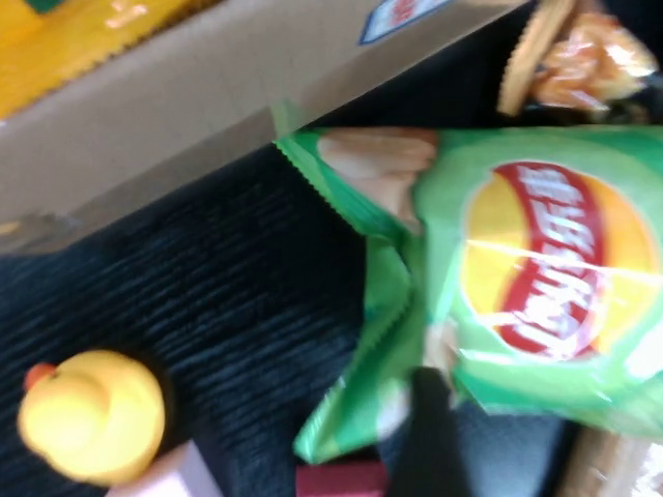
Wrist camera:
At what distance from the camera does point (241,385) appear in millimetres?
=> 257 millimetres.
Point (75,479) is how far from point (201,328) in millimetres?
=> 77 millimetres.
What's the range from the camera to point (591,476) in millimetres?
=> 253 millimetres.
Estimate the distance from the camera to point (215,311). Report lengths in millimetres.
=> 257 millimetres.
Less than 100 millimetres from the camera: is that where point (132,383) is?
=> Nope.
depth of point (201,328)
Report lengths in millimetres.
=> 256 millimetres.
Find the distance between point (241,385) and point (132,383). Report lengths in millimetres.
=> 45 millimetres.
I'm wondering how far point (215,311) is from point (353,269). Report lengths in millimetres.
=> 59 millimetres.
